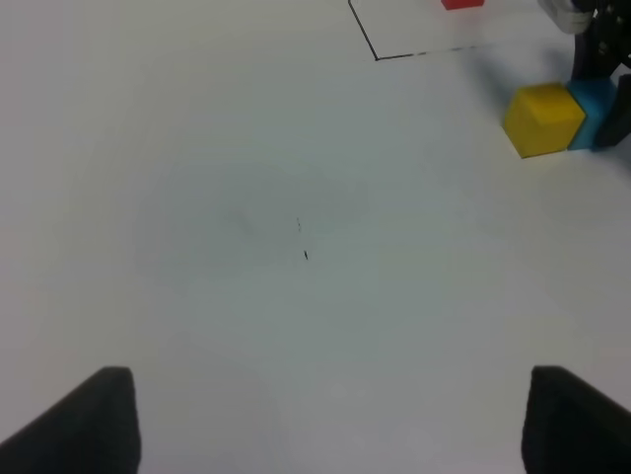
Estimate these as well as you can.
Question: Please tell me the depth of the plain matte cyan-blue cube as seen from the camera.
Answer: 45.6 centimetres

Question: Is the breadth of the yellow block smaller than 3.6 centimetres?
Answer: No

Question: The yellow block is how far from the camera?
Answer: 44.4 centimetres

